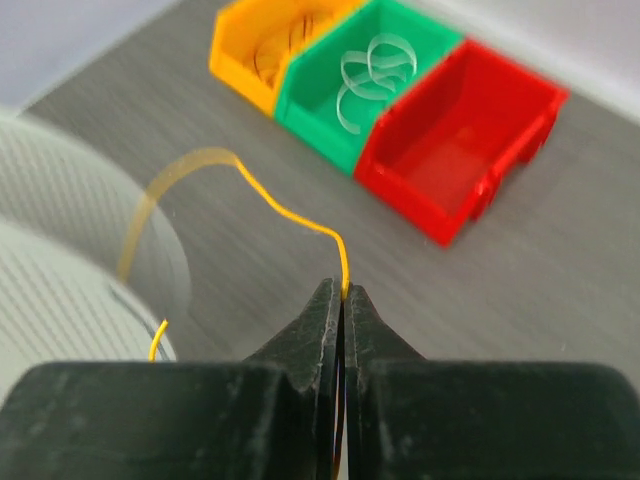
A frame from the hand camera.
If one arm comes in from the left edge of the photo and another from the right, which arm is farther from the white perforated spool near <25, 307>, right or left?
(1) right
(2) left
(1)
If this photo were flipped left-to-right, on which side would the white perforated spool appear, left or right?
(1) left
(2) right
(2)
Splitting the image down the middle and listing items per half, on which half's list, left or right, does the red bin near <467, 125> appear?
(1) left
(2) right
(2)
